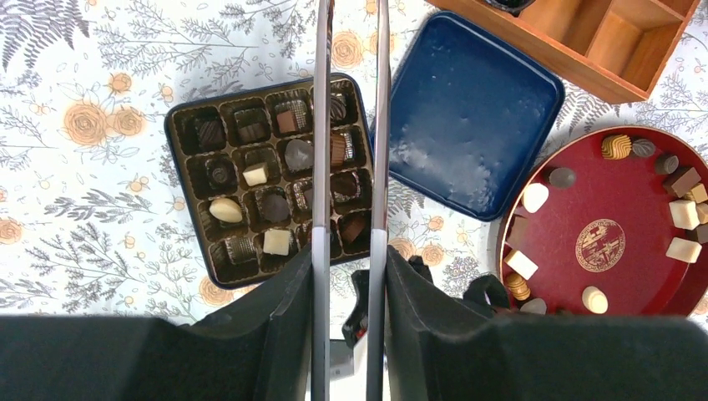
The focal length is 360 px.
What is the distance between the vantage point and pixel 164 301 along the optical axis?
0.403 meters

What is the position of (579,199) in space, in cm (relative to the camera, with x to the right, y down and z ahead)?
(27.8, -0.7, 44.3)

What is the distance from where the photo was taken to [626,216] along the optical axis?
45.6 centimetres

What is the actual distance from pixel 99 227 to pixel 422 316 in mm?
420

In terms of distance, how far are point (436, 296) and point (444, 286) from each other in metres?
0.374

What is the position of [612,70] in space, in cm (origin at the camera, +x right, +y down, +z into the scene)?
(30.3, -15.8, 41.9)

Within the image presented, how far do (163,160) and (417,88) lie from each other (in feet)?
0.936

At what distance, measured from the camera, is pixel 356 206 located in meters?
0.380

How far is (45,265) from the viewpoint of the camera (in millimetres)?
381

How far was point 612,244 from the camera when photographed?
46.0 cm

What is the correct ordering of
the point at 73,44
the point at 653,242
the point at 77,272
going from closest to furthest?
the point at 73,44, the point at 77,272, the point at 653,242

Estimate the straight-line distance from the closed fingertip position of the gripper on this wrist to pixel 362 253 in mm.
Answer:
222

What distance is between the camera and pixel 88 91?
35.8 cm

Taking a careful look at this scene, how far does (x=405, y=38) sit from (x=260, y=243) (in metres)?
0.267

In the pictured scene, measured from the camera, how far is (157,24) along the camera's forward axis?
35.5 cm

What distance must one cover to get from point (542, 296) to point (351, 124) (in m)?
0.334

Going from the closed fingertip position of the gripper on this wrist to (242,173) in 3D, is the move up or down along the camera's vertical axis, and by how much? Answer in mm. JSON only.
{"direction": "up", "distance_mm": 50}

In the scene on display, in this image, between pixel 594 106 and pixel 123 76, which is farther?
pixel 594 106

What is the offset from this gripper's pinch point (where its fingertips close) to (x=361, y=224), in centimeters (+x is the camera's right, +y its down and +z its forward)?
(0.9, 0.2, 24.0)

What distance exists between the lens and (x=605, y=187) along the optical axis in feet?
1.459

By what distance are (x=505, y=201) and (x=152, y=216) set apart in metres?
0.403

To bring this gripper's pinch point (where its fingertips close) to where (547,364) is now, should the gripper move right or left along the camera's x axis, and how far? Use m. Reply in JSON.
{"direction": "right", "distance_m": 0.019}

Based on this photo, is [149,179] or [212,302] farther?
[212,302]

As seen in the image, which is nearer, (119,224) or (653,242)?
(119,224)

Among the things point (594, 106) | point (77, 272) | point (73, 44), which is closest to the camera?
point (73, 44)

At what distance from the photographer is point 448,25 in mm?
390

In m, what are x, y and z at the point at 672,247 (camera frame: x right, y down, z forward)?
(0.417, 0.056, 0.467)
